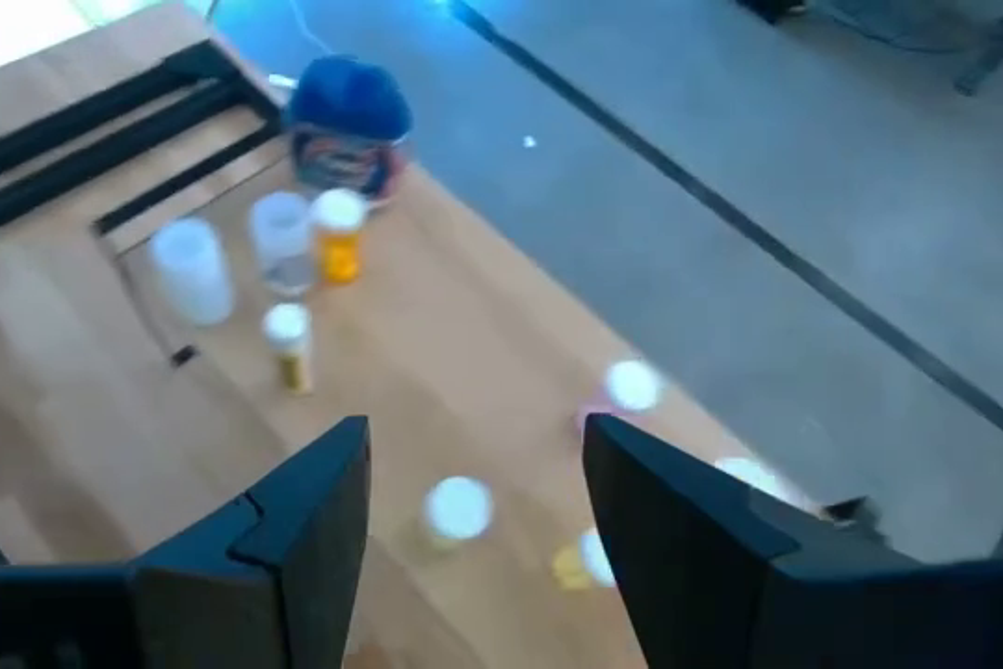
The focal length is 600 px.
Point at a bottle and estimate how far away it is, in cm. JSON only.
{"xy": [184, 244], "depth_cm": 30.5}
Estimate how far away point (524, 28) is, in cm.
211.9
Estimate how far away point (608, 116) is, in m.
1.960
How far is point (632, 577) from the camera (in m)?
0.087
